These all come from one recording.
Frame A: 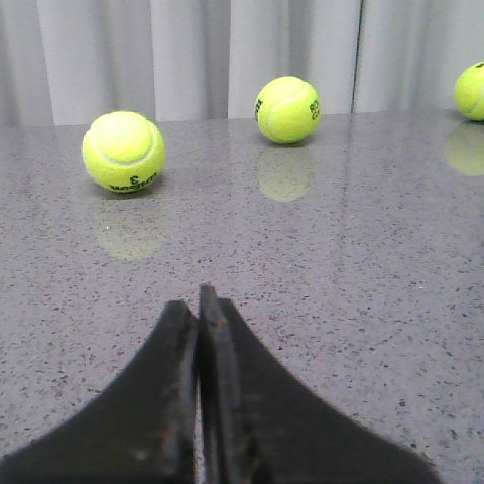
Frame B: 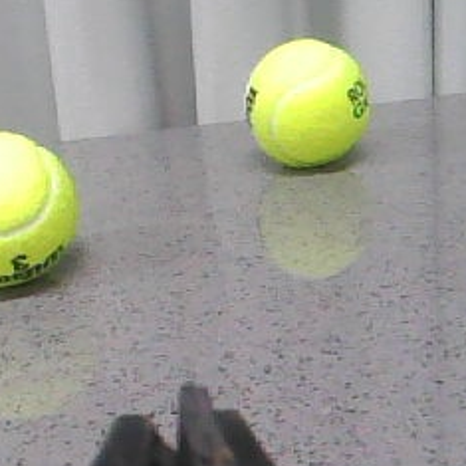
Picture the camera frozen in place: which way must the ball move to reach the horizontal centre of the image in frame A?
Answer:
right
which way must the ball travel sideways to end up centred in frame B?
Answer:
left
